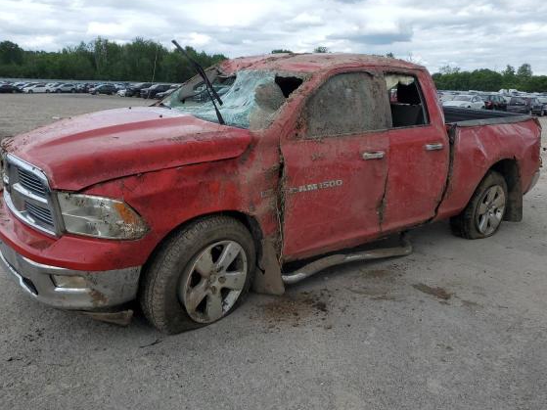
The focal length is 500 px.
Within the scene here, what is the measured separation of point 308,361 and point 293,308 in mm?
664

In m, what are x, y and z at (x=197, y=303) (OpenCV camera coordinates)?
(-0.48, 0.62, 3.10)

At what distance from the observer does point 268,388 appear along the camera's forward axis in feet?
8.76

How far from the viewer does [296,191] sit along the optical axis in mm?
3355

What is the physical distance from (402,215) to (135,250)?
2.38 metres

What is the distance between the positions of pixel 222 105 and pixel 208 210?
44.4 inches

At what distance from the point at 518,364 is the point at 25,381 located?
281 cm

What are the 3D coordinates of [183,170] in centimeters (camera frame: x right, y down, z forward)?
(-52, -20, 285)

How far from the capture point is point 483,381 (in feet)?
9.20

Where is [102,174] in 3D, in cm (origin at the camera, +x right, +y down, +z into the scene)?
(-91, -16, 264)

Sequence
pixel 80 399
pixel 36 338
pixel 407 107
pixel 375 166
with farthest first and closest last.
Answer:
pixel 407 107 > pixel 375 166 > pixel 36 338 > pixel 80 399

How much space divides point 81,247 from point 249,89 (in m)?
1.84

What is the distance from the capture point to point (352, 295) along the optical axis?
12.5 ft

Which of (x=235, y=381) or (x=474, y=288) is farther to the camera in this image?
(x=474, y=288)

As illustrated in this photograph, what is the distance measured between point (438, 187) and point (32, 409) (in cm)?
353

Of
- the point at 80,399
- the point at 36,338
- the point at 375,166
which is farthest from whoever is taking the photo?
the point at 375,166

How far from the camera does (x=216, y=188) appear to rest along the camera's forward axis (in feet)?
9.81

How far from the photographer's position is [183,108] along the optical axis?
4.09 m

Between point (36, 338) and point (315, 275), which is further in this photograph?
point (315, 275)

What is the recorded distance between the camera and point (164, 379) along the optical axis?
8.89ft

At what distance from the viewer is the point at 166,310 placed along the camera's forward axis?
298cm

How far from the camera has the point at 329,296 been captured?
3.79 m

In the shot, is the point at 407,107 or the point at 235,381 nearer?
the point at 235,381
